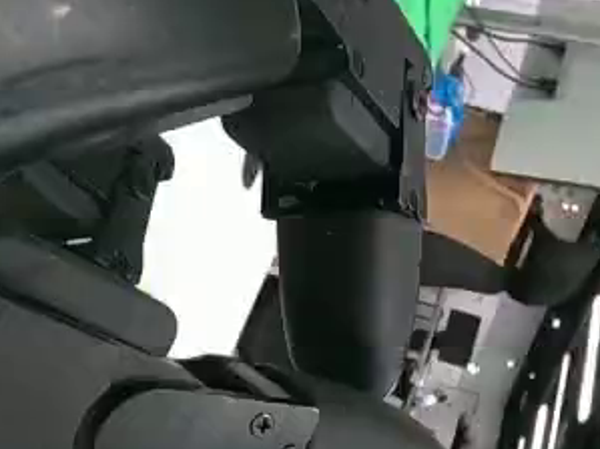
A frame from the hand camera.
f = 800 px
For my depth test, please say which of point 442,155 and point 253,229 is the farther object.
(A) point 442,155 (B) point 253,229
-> (A)
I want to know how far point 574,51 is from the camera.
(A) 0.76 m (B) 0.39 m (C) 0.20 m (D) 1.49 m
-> (D)
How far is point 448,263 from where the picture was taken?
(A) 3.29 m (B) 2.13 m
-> (B)
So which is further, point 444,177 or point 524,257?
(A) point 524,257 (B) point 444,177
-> (A)
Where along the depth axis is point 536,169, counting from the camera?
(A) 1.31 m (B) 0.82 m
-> (A)
